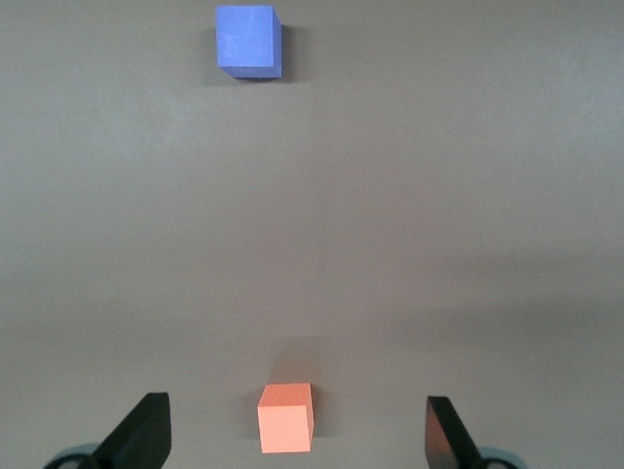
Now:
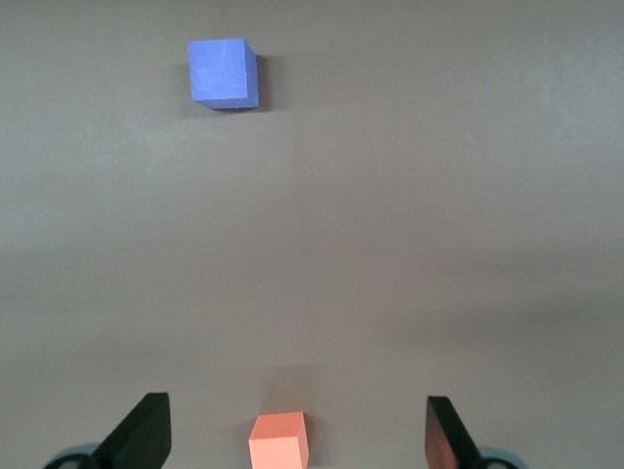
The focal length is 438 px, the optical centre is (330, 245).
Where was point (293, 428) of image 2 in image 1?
[300, 398]
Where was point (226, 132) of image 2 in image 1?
[248, 101]
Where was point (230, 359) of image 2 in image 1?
[241, 328]
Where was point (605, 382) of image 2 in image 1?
[606, 365]
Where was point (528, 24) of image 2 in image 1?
[554, 7]
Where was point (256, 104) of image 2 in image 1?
[279, 74]
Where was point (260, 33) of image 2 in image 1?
[287, 2]
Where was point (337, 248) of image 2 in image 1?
[352, 223]
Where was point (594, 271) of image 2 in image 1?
[602, 256]
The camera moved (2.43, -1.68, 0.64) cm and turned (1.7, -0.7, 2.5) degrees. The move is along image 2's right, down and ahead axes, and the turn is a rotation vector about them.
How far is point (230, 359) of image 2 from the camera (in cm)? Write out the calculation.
Same point in image 1: (241, 328)
Lens distortion: small
With the camera's turn undone = (241, 328) rotated by (-1.7, 0.7, -2.5) degrees = (250, 345)
Shift in x = 250 - 230 = 20 px
Pixels from centre = 250 - 330 = -80 px
Depth = (focal length * move right - pixels from centre * move ahead) / shift = (438 * 2.43 - (-80) * 0.64) / 20 = (1064.34 - (-51.2)) / 20 = 1115.54 / 20 = 55.8 cm
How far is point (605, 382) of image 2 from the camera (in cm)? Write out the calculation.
Same point in image 1: (606, 365)
Lens distortion: small
With the camera's turn undone = (606, 365) rotated by (-1.7, 0.7, -2.5) degrees = (621, 368)
Shift in x = 621 - 605 = 16 px
Pixels from centre = 621 - 330 = 291 px
Depth = (focal length * move right - pixels from centre * move ahead) / shift = (438 * 2.43 - 291 * 0.64) / 16 = (1064.34 - 186.24) / 16 = 878.1 / 16 = 54.9 cm
